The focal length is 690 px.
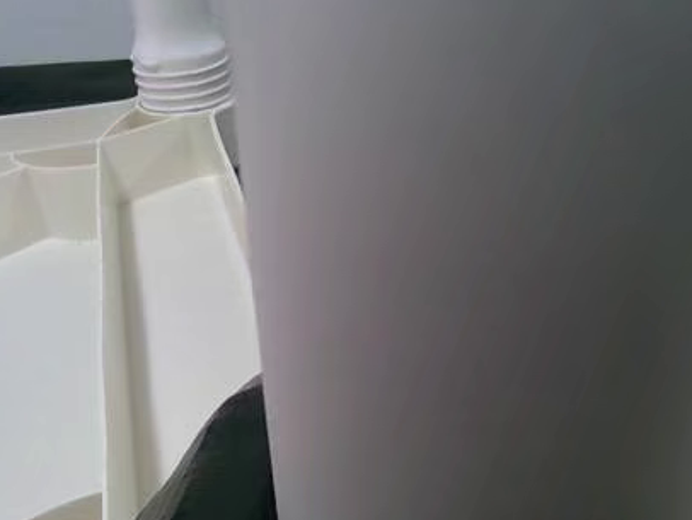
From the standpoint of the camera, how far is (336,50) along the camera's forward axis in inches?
1.97

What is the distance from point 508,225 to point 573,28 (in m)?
0.01

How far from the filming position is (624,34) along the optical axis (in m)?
0.04

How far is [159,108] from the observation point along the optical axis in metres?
0.34

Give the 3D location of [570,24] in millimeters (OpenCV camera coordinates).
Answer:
(14, -15, 44)

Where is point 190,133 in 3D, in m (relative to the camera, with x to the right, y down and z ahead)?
(-0.076, -0.061, 0.347)

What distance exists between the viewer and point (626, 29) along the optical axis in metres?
0.04

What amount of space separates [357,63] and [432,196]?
11 mm

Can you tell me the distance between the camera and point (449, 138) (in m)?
0.05

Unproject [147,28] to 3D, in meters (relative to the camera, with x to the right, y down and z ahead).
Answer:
(-0.091, -0.107, 0.332)

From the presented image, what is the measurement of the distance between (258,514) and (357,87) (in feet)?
0.12

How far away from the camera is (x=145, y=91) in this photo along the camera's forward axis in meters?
0.34

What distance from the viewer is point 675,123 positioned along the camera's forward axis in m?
0.05

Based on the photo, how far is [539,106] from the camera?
1.84 inches

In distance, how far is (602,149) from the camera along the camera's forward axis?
47 mm
